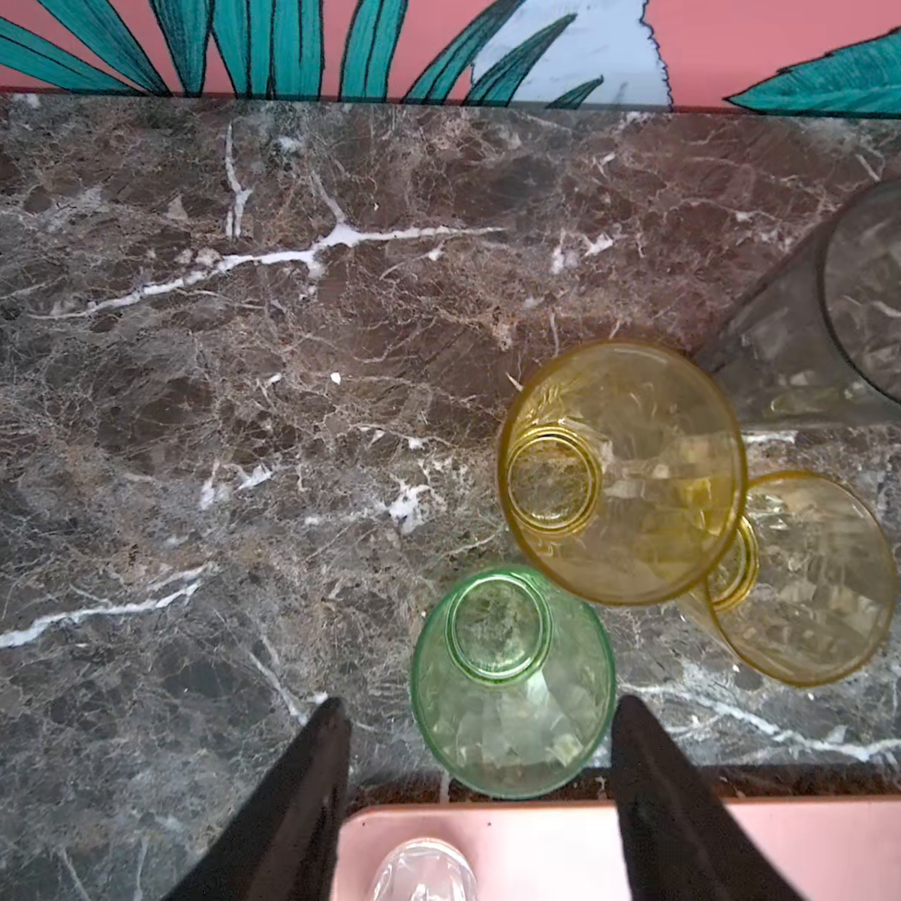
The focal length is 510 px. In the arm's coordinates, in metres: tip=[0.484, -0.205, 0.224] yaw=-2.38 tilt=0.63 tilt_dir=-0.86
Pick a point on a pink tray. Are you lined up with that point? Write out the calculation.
Pink tray: pixel (853, 849)
Going straight down, the gripper lands at: (458, 615)
Offset right in the image ≈ 0.224 m
Offset up in the image ≈ -0.135 m
Image right, in the arm's axes = (cos(yaw), sin(yaw)) = (cos(-2.38), sin(-2.38)) = (-0.724, -0.690)
Image up, in the arm's axes = (-sin(yaw), cos(yaw)) = (0.690, -0.724)
Move = offset right · image right + offset up · image up = 0.224 · (-0.724, -0.690) + (-0.135) · (0.690, -0.724) = (-0.255, -0.057) m
Goal = tip + move = (0.484, -0.205) + (-0.255, -0.057) = (0.229, -0.262) m
Length of the move = √((-0.255)² + (-0.057)²) = 0.261 m
Lined up (within 0.02 m)? 0.261 ≥ 0.02, so no
